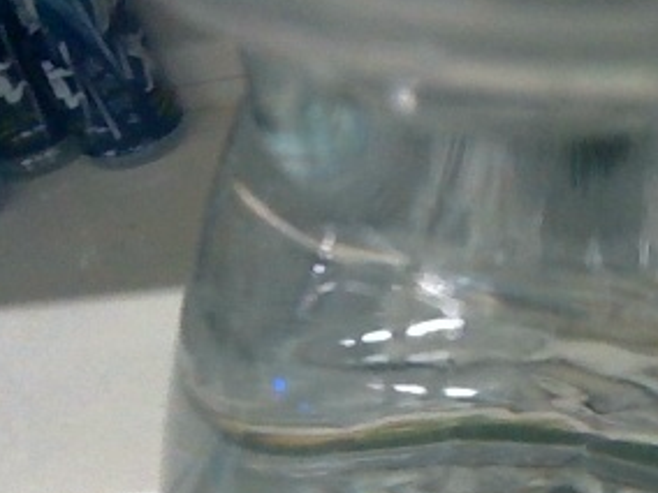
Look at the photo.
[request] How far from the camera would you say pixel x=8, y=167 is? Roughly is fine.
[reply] 609 mm
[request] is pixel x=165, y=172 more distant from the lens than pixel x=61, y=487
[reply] Yes
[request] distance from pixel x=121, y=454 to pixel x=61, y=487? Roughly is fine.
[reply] 27 mm
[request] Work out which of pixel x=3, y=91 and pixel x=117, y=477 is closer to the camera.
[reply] Pixel x=117, y=477
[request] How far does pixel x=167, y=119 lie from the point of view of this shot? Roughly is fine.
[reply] 600 mm
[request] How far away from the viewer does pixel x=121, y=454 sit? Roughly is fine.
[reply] 400 mm
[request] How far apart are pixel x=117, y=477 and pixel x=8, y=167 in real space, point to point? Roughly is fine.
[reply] 284 mm
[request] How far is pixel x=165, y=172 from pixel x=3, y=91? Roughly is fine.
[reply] 103 mm
